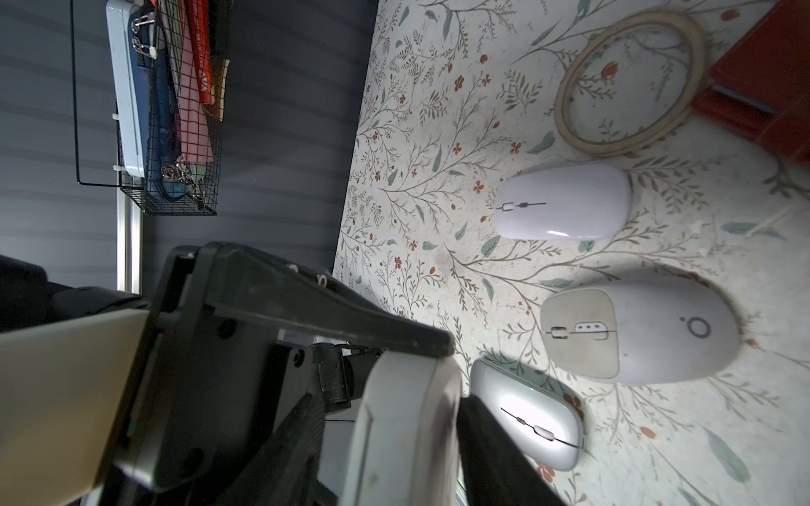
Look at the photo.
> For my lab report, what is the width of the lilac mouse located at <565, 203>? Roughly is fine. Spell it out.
two inches
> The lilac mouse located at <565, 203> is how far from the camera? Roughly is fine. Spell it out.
nine inches
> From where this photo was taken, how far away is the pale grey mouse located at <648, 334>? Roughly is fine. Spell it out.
seven inches
